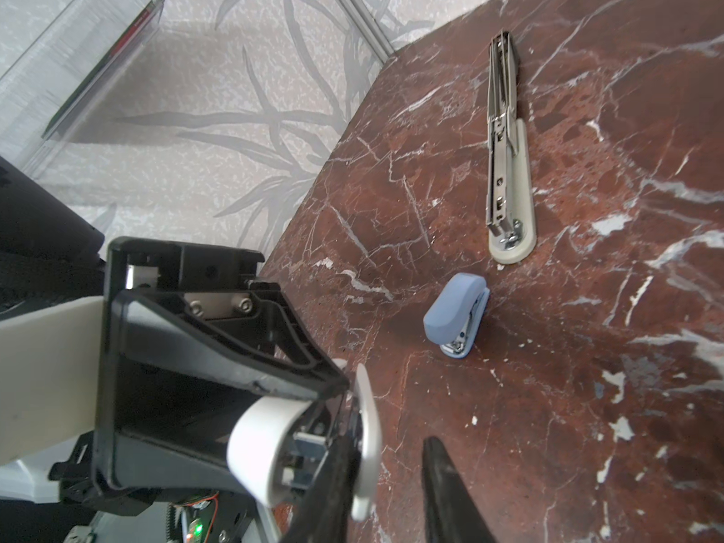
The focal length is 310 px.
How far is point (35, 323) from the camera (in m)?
0.104
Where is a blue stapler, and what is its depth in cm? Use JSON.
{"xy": [453, 318], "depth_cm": 22.2}
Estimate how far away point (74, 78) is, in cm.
40.7
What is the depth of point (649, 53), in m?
0.254
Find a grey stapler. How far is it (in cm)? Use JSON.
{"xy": [510, 197], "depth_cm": 24.9}
